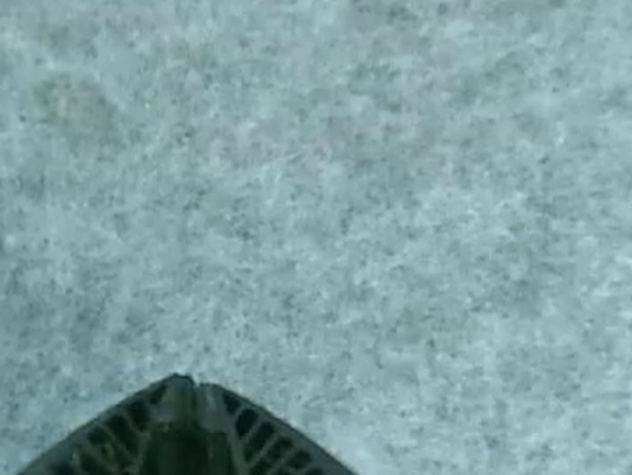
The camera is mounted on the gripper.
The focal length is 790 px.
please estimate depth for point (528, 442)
From the viewpoint of this photo, point (528, 442) is 13.6 cm away.
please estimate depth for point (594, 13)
From the viewpoint of this photo, point (594, 13) is 14.9 cm away.
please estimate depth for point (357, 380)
From the viewpoint of this photo, point (357, 380) is 13.6 cm away.
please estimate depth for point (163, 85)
From the viewpoint of this photo, point (163, 85) is 14.1 cm away.
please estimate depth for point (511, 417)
From the viewpoint of this photo, point (511, 417) is 13.7 cm away.
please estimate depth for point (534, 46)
From the viewpoint of this photo, point (534, 46) is 14.8 cm away.
